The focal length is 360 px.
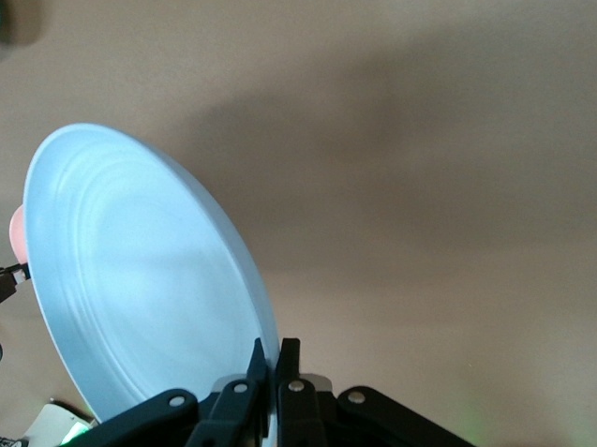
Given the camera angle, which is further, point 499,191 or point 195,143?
point 195,143

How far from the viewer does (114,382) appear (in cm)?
22.9

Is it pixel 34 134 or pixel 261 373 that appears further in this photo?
pixel 34 134

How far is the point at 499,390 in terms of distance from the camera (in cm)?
45.3

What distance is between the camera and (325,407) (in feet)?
0.370

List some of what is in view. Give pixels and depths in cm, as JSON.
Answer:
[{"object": "blue plate", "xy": [140, 280], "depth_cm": 21.4}]

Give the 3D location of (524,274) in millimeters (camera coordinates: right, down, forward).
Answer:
(231, 52, 366)

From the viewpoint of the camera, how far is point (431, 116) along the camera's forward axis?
0.321 metres

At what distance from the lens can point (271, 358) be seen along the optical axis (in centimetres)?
14.0

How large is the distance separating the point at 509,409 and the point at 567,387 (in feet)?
0.256

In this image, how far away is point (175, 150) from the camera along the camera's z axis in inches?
16.83

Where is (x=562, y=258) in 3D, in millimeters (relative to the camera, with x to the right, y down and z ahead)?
(256, 34, 345)

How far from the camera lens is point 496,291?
0.386 metres

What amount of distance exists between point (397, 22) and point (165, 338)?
29.6 centimetres

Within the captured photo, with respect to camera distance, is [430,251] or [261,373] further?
[430,251]

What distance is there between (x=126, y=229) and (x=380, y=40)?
0.251 meters

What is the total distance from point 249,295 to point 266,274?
0.344 m

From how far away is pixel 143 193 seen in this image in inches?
7.23
